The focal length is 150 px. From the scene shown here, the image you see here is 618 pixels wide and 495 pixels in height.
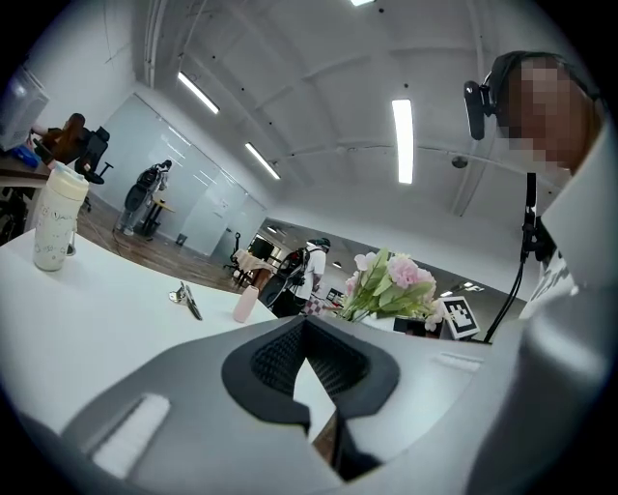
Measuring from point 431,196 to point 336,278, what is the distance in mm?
4417

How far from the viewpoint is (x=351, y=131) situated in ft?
8.10

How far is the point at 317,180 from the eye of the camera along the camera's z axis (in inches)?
178.72

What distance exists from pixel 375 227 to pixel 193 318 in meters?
3.62

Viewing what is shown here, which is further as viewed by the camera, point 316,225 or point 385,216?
point 316,225

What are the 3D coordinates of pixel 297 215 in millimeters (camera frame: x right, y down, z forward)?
(-297, -981, 4583)

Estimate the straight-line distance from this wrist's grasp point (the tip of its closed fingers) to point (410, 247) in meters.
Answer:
3.46

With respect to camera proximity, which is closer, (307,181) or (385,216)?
(385,216)

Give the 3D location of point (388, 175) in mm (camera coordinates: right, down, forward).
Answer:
(1942, -1679, 3017)

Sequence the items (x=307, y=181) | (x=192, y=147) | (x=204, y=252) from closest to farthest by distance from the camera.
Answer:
(x=192, y=147) → (x=204, y=252) → (x=307, y=181)

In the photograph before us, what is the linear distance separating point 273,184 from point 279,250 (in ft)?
9.28

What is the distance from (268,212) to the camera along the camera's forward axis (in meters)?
5.32

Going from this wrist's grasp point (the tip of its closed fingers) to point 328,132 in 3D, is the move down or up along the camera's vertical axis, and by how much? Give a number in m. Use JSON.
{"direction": "up", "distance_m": 2.568}

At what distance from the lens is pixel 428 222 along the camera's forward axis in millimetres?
2706

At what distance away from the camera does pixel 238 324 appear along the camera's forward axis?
0.45 metres

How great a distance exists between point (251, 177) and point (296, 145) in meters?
1.88

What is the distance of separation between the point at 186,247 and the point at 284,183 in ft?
13.29

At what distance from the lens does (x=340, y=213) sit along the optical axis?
388.9 cm

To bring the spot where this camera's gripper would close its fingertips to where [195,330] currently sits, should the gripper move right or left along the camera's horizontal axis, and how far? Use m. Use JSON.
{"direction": "left", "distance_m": 0.298}

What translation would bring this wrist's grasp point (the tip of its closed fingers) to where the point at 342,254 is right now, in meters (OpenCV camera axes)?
(1.524, 0.338, 6.135)

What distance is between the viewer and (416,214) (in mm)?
2897

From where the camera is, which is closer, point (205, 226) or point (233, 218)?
point (205, 226)

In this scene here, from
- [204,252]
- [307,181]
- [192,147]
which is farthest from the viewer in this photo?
[307,181]

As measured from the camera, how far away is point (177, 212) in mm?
2985

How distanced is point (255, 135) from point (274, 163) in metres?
1.26

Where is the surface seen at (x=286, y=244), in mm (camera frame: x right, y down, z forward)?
(-934, -75, 6453)

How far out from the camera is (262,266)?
3.32 metres
